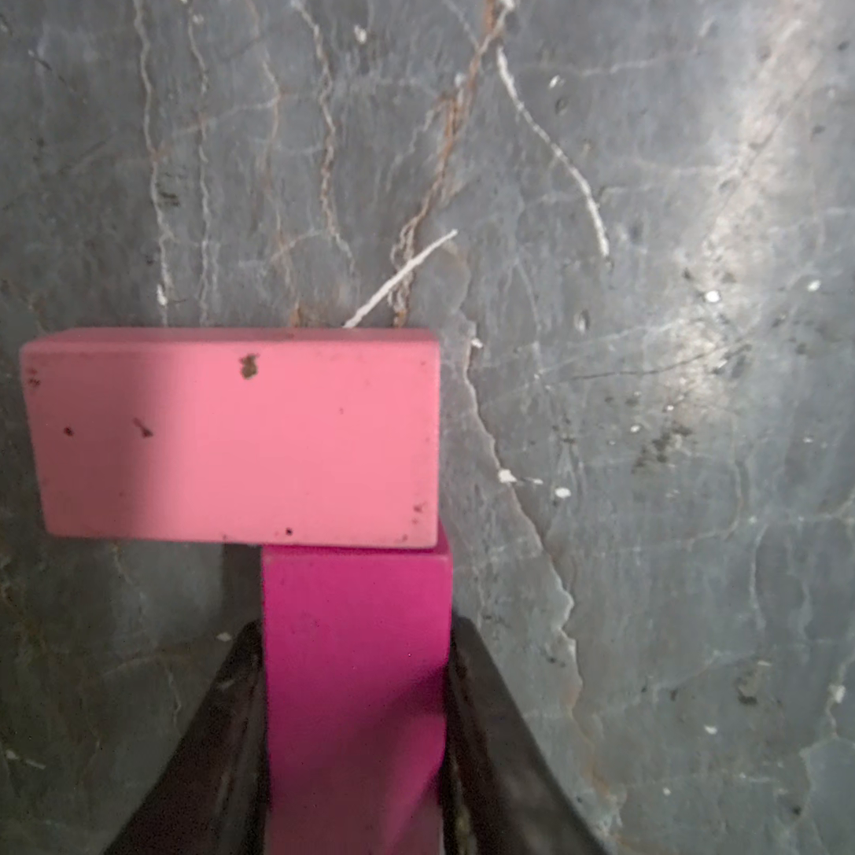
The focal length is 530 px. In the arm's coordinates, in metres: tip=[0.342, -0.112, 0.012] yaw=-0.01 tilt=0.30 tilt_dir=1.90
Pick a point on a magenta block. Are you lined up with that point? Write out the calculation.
Magenta block: at (355, 727)
Going straight down, the gripper lands at: (359, 661)
Offset right in the image ≈ 0.002 m
Offset up in the image ≈ 0.006 m, after correcting for the viewing angle (in raw pixels, the point is below the landing spot)
Image right, in the arm's axes = (cos(yaw), sin(yaw)) = (cos(-0.01), sin(-0.01)) = (1.000, -0.010)
Image up, in the arm's axes = (-sin(yaw), cos(yaw)) = (0.010, 1.000)
Move = offset right × image right + offset up × image up = 0.002 × (1.000, -0.010) + 0.006 × (0.010, 1.000) = (0.002, 0.006) m
Goal = tip + move = (0.342, -0.112) + (0.002, 0.006) = (0.344, -0.106) m
Distance to move = √(0.002² + 0.006²) = 0.006 m
Lined up (within 0.02 m)? 0.006 < 0.02, so yes
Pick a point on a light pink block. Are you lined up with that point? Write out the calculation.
Light pink block: at (234, 438)
Going straight down, the gripper lands at: (359, 661)
Offset right in the image ≈ -0.015 m
Offset up in the image ≈ 0.045 m
Image right, in the arm's axes = (cos(yaw), sin(yaw)) = (cos(-0.01), sin(-0.01)) = (1.000, -0.010)
Image up, in the arm's axes = (-sin(yaw), cos(yaw)) = (0.010, 1.000)
Move = offset right × image right + offset up × image up = -0.015 × (1.000, -0.010) + 0.045 × (0.010, 1.000) = (-0.015, 0.045) m
Goal = tip + move = (0.342, -0.112) + (-0.015, 0.045) = (0.327, -0.067) m
Distance to move = √((-0.015)² + 0.045²) = 0.047 m
Lined up (within 0.02 m)? 0.047 ≥ 0.02, so no
